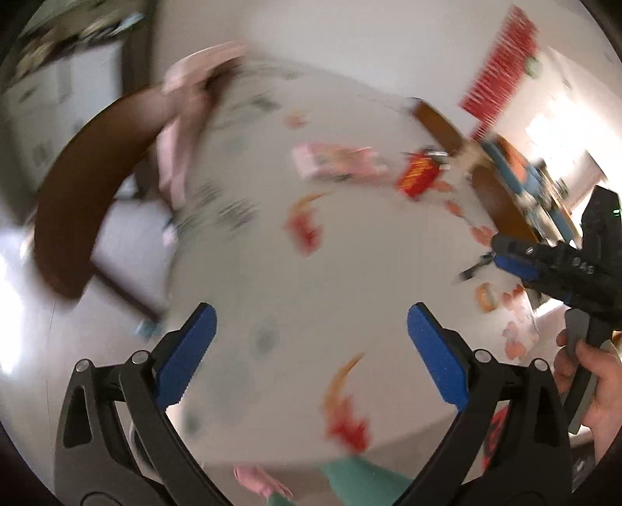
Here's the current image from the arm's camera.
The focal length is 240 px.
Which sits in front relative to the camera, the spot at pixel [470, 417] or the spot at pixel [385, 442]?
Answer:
the spot at pixel [470, 417]
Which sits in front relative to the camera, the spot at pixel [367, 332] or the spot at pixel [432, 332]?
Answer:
the spot at pixel [432, 332]
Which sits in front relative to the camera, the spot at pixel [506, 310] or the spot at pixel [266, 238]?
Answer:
the spot at pixel [266, 238]
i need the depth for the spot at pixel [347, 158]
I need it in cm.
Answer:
~41.0 cm
